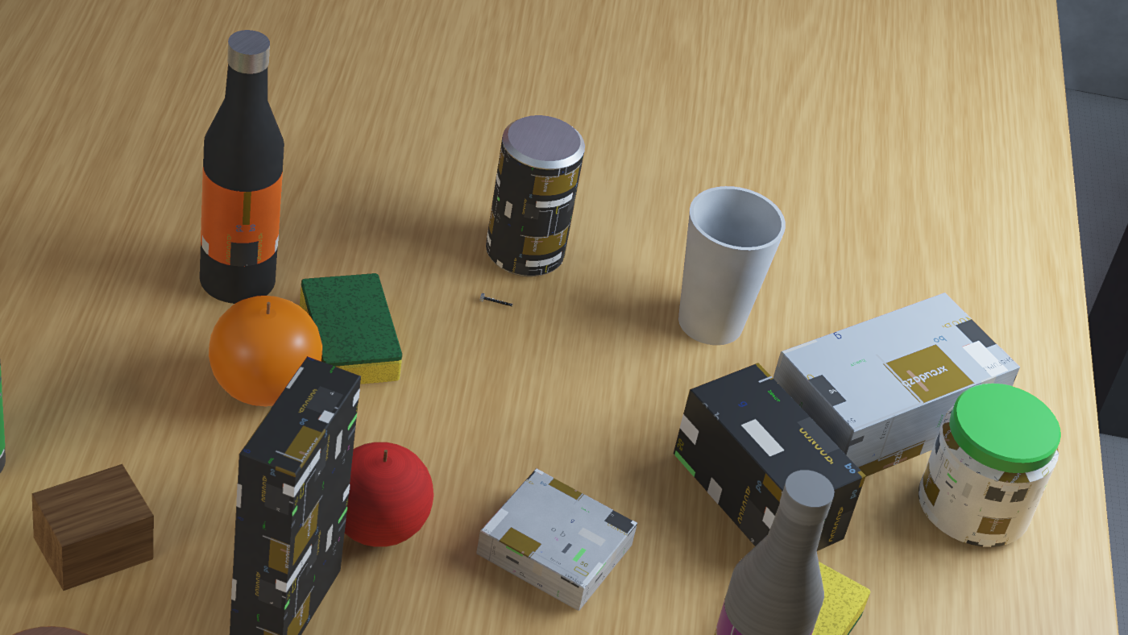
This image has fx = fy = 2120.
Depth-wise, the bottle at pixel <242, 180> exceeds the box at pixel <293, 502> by twenty-eight centimetres.
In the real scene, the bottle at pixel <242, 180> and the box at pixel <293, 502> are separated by thirty-six centimetres, point to point.
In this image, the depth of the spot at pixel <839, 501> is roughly one hundred fifty-three centimetres.
